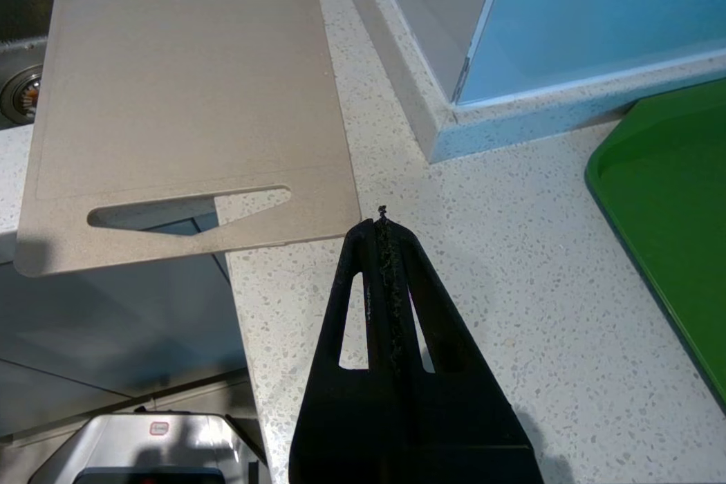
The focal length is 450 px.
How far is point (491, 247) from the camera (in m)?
0.328
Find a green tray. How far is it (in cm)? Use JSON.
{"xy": [684, 163], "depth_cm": 36.0}
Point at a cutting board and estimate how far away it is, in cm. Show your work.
Position in the image: (189, 111)
Edge pixels: (32, 139), (337, 100)
Apparent size = √((337 - 32)² + (139 - 100)²) = 307 px
True size ≈ 24.9 cm
Distance = focal length · true size / apparent size = 450 · 24.9 / 307 = 36.5 cm
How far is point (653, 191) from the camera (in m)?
0.350
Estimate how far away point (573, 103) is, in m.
0.335
